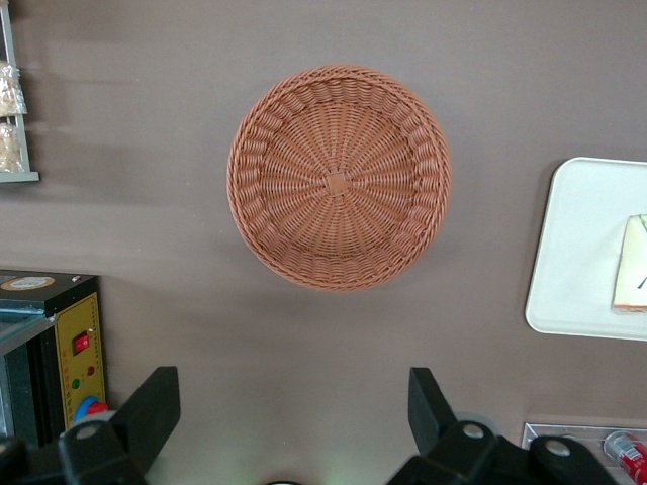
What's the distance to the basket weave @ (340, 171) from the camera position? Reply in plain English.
The depth of the basket weave @ (340, 171) is 55.3 centimetres.
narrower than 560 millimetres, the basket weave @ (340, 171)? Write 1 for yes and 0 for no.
1
